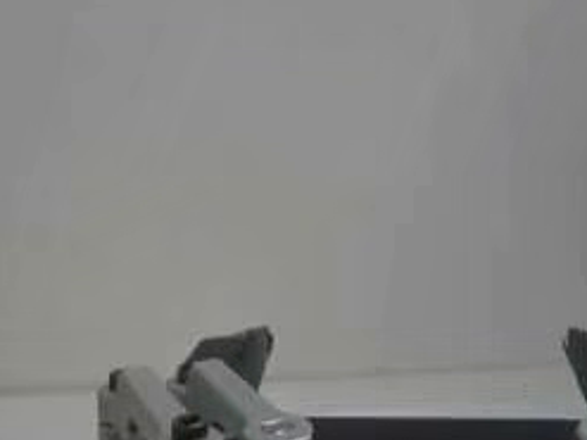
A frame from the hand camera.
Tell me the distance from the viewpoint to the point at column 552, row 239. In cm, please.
66.3 centimetres
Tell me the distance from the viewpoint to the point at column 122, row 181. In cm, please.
68.3 centimetres
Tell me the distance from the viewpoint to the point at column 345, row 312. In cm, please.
68.3 centimetres
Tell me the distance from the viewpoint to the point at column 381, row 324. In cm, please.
68.2 centimetres
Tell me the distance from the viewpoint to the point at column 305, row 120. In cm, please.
66.5 centimetres
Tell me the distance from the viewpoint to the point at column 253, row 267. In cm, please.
68.4 centimetres
